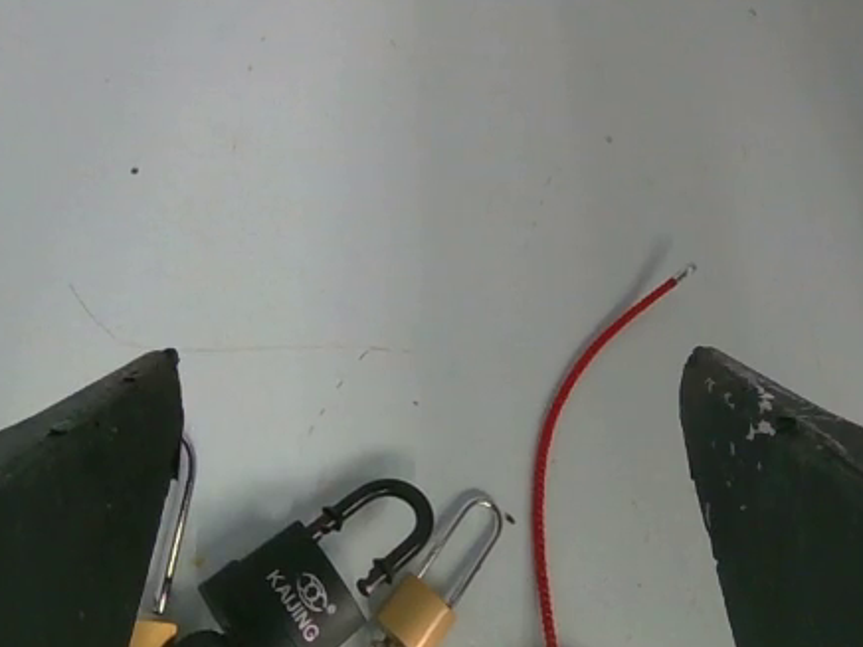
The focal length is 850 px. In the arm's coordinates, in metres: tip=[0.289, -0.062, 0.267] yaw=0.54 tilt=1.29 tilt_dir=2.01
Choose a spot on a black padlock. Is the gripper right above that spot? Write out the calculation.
Black padlock: pixel (287, 614)
Spot straight below the gripper: (237, 521)
Offset right in the image ≈ 0.020 m
Offset up in the image ≈ -0.038 m
Image right, in the arm's axes = (cos(yaw), sin(yaw)) = (cos(0.54), sin(0.54)) = (0.858, 0.514)
Image up, in the arm's axes = (-sin(yaw), cos(yaw)) = (-0.514, 0.858)
Move = offset right * image right + offset up * image up = 0.020 * (0.858, 0.514) + (-0.038) * (-0.514, 0.858) = (0.037, -0.022) m
New position = tip + move = (0.289, -0.062) + (0.037, -0.022) = (0.326, -0.084) m
Length of the move = sqrt(0.037^2 + (-0.022)^2) = 0.043 m
Lined up (within 0.02 m)? 0.043 >= 0.02, so no
